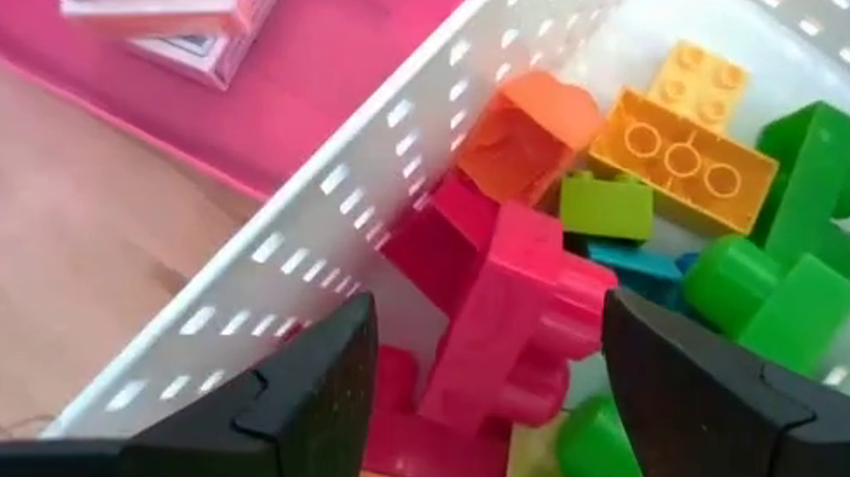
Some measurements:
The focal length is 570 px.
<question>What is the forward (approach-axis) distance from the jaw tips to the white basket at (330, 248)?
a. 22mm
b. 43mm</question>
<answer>b.</answer>
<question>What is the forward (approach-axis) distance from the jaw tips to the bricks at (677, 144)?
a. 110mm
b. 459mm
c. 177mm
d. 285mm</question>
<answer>a.</answer>
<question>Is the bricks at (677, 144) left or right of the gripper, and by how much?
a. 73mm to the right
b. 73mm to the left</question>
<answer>a.</answer>
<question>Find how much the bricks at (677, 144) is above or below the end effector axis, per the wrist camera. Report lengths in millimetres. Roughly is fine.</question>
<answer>12mm up.</answer>
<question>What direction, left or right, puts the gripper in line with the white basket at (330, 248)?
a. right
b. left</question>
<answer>b.</answer>
